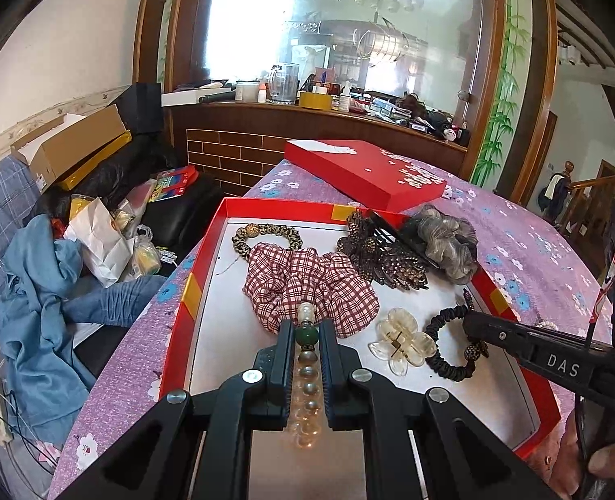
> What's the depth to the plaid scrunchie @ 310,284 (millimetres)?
154 millimetres
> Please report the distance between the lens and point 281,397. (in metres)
0.069 metres
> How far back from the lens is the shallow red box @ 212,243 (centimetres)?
19.9 centimetres
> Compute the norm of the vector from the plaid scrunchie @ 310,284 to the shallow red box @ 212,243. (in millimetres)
97 millimetres
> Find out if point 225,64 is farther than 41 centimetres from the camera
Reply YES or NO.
YES
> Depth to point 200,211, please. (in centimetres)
81.8 centimetres
